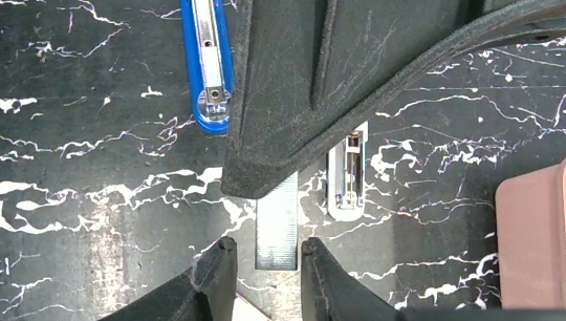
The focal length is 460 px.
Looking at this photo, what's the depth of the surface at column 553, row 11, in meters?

Close to 0.113 m.

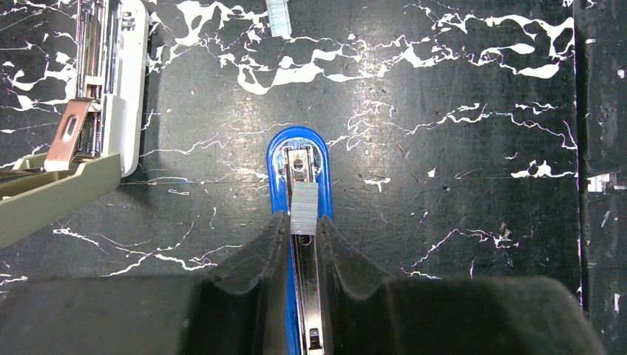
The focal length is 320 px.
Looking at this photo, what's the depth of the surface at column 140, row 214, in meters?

Close to 0.190 m.

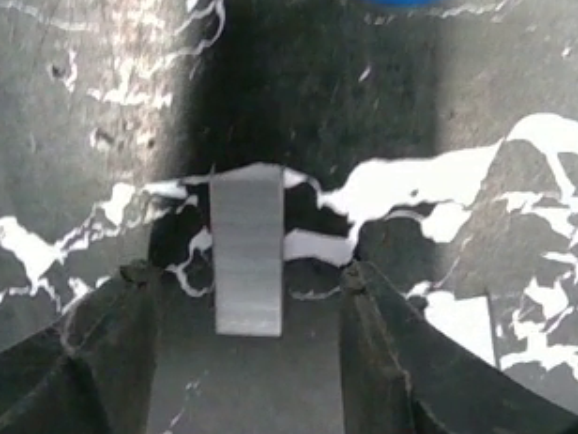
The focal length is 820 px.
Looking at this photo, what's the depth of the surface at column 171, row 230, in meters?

Close to 0.151 m.

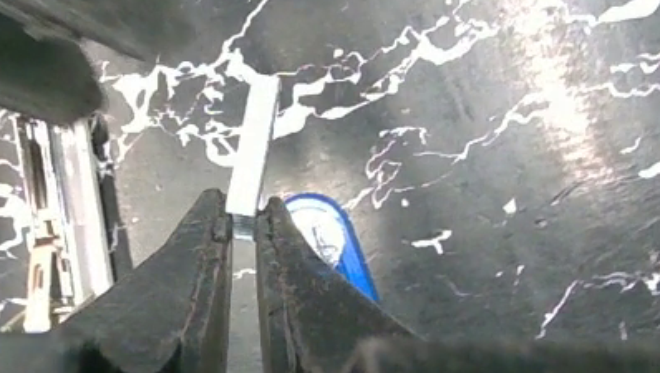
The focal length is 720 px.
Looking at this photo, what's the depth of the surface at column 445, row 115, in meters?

Close to 0.312 m.

